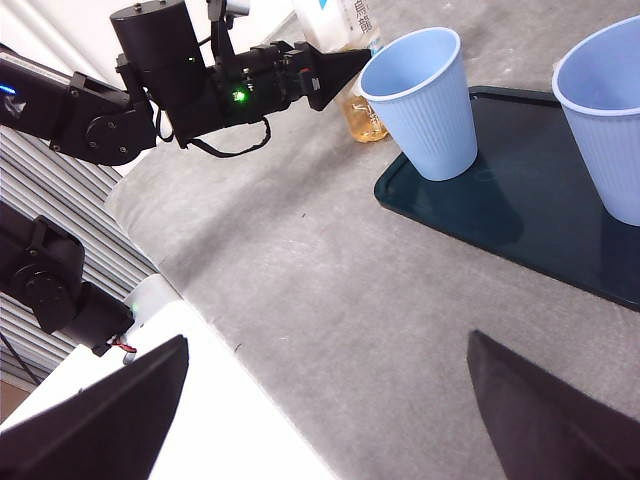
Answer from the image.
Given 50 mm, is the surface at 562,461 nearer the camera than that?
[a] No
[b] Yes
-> [a]
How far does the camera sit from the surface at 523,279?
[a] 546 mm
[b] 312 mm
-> [b]
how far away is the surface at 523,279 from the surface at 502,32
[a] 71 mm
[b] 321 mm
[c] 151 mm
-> [b]
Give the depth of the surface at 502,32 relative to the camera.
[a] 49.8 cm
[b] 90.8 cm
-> [a]
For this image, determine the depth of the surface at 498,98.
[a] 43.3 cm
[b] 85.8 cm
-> [a]
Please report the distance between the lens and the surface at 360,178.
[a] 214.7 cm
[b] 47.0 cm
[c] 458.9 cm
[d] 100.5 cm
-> [b]
